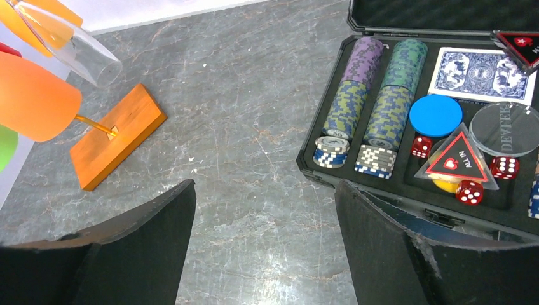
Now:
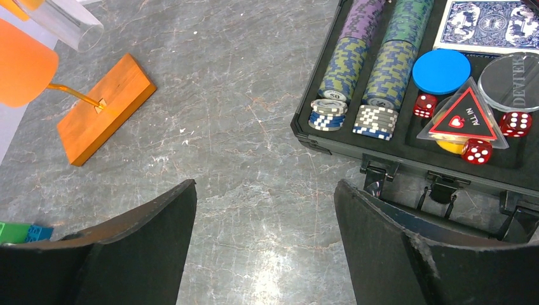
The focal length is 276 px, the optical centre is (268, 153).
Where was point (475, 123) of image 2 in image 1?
[467, 165]
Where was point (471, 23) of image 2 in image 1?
[462, 72]
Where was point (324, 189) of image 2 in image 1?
[328, 220]
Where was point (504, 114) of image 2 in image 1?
[493, 158]
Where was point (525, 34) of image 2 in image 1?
[510, 85]
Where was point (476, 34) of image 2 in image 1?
[466, 82]
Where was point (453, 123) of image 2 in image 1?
[447, 165]
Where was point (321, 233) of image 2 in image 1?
[325, 264]
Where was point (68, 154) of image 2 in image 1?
[80, 179]
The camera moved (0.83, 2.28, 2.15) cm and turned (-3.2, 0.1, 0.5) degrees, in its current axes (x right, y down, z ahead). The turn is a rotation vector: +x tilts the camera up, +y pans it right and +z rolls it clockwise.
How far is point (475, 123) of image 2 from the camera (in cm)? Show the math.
Match in image 1: (467, 165)
Lens distortion: small
Without the rotation = (467, 165) rotated by (3.2, -0.1, -0.5) degrees = (466, 148)
Parallax in y = 148 − 123 = 25 px
Pixels from centre = 148 − 153 = -5 px
Depth = (focal length × move down − pixels from centre × move ahead) ÷ parallax = (276 × 2.28 − (-5) × 2.15) ÷ 25 = (629.28 − (-10.75)) ÷ 25 = 640.03 ÷ 25 = 25.6 cm
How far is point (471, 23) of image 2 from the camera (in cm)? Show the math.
Match in image 1: (462, 72)
Lens distortion: small
Without the rotation = (462, 72) rotated by (3.2, -0.1, -0.5) degrees = (464, 53)
Parallax in y = 53 − 23 = 30 px
Pixels from centre = 53 − 153 = -100 px
Depth = (focal length × move down − pixels from centre × move ahead) ÷ parallax = (276 × 2.28 − (-100) × 2.15) ÷ 30 = (629.28 − (-215)) ÷ 30 = 844.28 ÷ 30 = 28.1 cm
